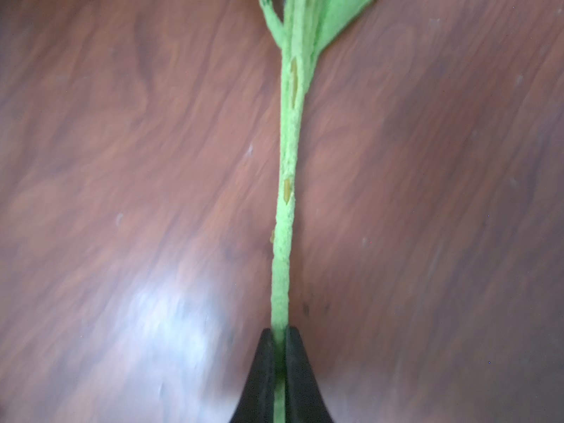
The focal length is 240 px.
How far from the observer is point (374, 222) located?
104 millimetres

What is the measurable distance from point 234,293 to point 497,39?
0.513ft

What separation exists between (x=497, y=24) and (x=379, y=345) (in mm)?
143

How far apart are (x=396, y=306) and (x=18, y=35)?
19.8cm

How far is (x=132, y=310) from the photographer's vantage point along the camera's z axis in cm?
10.1

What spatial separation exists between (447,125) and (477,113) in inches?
0.57

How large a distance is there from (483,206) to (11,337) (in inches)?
8.27

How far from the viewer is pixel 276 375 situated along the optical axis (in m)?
0.07

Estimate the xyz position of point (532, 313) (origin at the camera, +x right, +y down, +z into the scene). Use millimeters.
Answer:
(109, 41, 106)

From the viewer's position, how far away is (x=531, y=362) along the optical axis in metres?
0.11

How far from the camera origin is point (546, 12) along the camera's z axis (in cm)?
10.7

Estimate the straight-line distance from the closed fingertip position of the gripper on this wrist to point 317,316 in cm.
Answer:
2.0

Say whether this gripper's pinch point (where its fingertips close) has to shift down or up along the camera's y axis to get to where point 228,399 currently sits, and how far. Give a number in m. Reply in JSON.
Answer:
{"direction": "down", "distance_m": 0.026}

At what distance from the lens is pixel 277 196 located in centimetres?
10.2

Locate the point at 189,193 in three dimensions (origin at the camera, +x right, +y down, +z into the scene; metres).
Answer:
(-0.040, -0.007, 0.102)

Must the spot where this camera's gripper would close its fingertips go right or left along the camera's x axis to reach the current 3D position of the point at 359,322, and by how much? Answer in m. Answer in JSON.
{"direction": "right", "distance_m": 0.035}

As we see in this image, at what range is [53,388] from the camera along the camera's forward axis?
3.96 inches

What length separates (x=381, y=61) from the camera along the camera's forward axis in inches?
4.10

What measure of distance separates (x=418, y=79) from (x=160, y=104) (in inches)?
4.48

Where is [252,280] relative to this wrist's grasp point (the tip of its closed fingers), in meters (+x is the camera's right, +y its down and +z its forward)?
(-0.010, -0.021, 0.007)

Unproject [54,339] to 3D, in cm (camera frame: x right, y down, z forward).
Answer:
(-9.7, 5.1, 10.1)

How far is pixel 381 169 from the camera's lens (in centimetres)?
10.4
